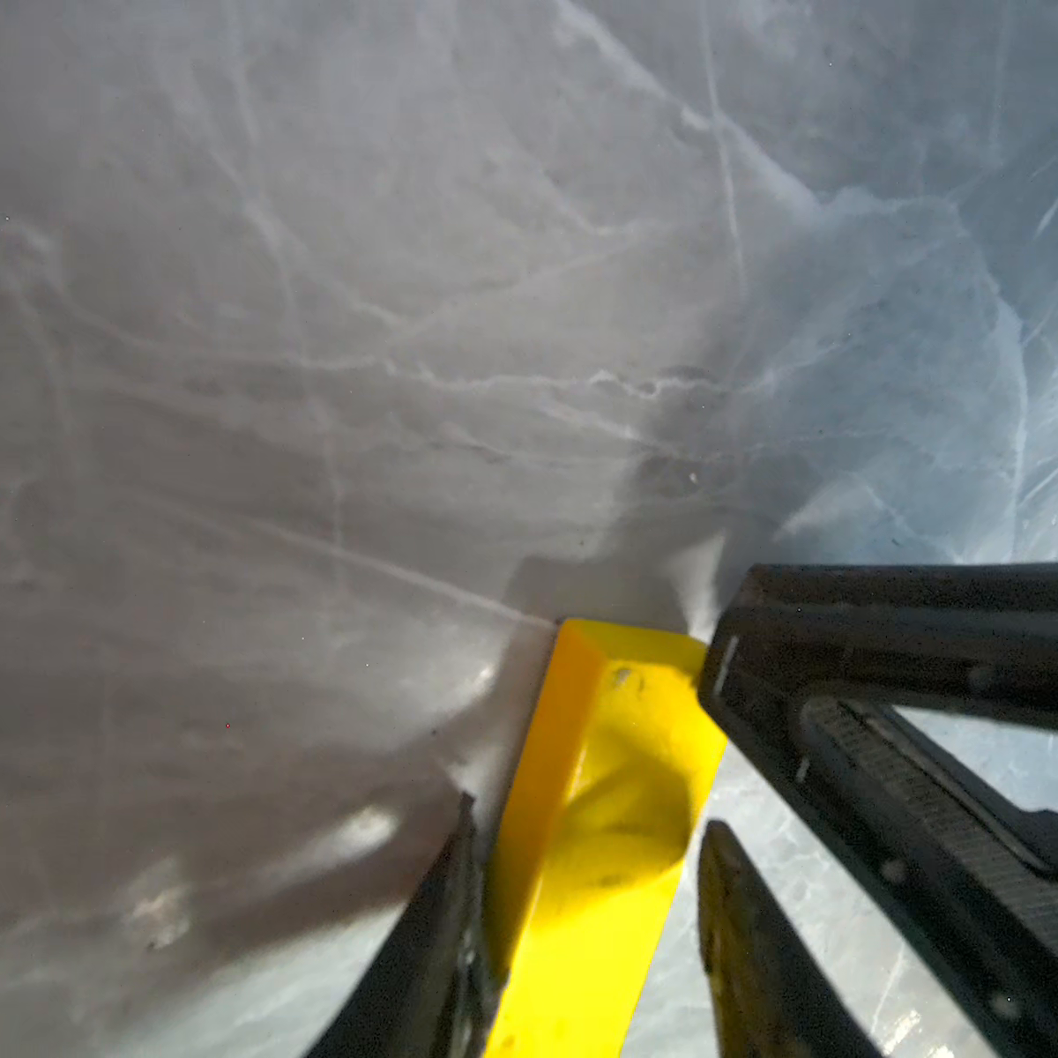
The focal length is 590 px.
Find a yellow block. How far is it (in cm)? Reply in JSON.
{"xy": [622, 755], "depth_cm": 8.9}
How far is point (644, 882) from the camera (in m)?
0.096
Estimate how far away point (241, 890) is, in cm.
8.2
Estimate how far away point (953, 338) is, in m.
0.126
